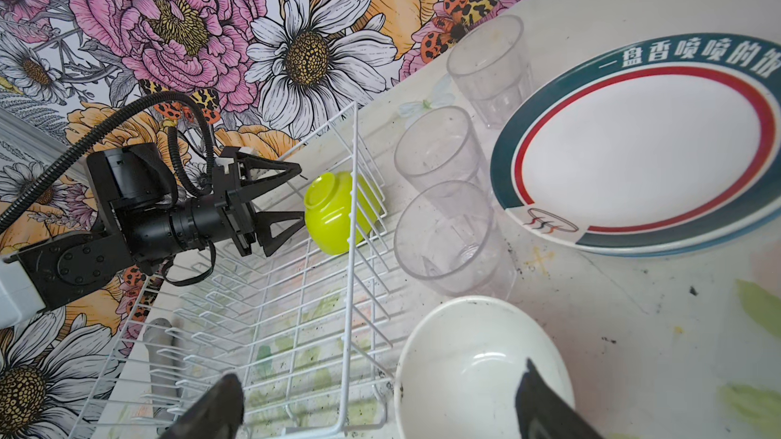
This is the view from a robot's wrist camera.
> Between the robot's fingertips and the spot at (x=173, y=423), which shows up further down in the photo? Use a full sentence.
The spot at (x=173, y=423) is further down in the photo.
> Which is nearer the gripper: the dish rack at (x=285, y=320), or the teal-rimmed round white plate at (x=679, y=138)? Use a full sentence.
Comparing distances from the fingertips to the dish rack at (x=285, y=320) and to the teal-rimmed round white plate at (x=679, y=138), the shorter one belongs to the teal-rimmed round white plate.
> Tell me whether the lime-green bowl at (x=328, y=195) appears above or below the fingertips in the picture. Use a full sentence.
The lime-green bowl at (x=328, y=195) appears above the fingertips in the picture.
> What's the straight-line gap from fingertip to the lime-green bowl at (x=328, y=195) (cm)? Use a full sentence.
The straight-line distance between the gripper tips and the lime-green bowl at (x=328, y=195) is 29.7 cm.
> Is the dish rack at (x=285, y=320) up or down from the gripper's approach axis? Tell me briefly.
You'd move down.
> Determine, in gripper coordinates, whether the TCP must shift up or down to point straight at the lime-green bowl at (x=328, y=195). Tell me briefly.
Move down.
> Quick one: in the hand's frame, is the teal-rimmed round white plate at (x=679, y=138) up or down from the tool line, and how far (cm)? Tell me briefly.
It's 2.7 cm up in the gripper's frame.
